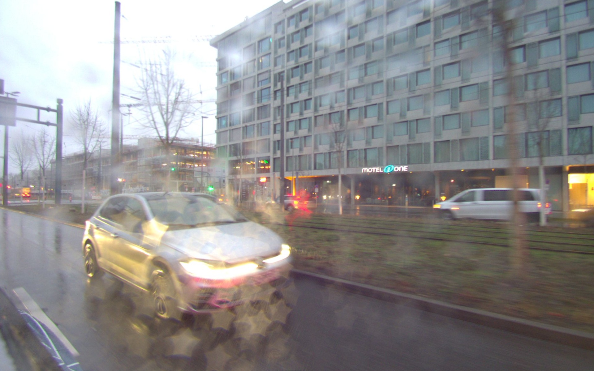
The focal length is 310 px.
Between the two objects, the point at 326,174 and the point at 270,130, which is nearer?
the point at 326,174

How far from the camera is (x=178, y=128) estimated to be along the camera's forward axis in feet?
36.8

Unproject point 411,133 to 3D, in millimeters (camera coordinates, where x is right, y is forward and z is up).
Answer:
(14316, 36964, 5985)

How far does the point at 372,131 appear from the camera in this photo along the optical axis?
134 ft

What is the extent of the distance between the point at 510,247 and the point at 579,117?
29.5 m

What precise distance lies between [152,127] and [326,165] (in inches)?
1407

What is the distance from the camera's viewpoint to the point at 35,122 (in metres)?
19.8

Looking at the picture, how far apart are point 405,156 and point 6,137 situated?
4574cm

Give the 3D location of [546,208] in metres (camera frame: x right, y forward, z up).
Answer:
(10.44, 12.70, -0.95)

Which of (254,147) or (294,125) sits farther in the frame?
(254,147)

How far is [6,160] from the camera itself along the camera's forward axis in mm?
34324

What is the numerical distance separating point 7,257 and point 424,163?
3637cm

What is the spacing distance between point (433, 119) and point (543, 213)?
24860 mm

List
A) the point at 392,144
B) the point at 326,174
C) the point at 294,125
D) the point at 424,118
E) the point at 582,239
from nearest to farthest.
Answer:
the point at 582,239, the point at 424,118, the point at 392,144, the point at 326,174, the point at 294,125

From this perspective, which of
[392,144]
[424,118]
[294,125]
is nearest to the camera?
[424,118]

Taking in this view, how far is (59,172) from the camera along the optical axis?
2068 centimetres

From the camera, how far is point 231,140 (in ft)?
208

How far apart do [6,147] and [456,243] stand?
4503 cm

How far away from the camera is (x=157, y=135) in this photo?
1063 cm

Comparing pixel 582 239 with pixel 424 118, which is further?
pixel 424 118

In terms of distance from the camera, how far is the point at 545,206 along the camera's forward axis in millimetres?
14214

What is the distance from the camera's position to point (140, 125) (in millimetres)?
10389

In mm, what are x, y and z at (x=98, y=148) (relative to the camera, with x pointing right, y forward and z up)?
(-11661, 18535, 2100)
